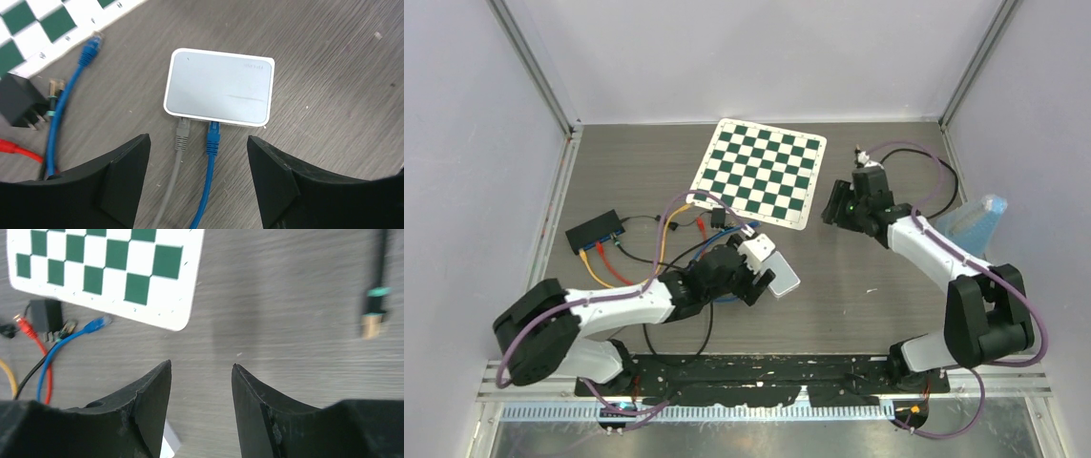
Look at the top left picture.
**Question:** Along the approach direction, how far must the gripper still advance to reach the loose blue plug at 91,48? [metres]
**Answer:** 0.121 m.

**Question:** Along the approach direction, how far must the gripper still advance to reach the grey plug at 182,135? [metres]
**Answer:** 0.034 m.

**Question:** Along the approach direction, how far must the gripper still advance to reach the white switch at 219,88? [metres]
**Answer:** 0.068 m.

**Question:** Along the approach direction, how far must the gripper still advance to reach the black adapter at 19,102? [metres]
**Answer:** 0.065 m.

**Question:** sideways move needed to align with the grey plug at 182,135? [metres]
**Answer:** Left 0.016 m.

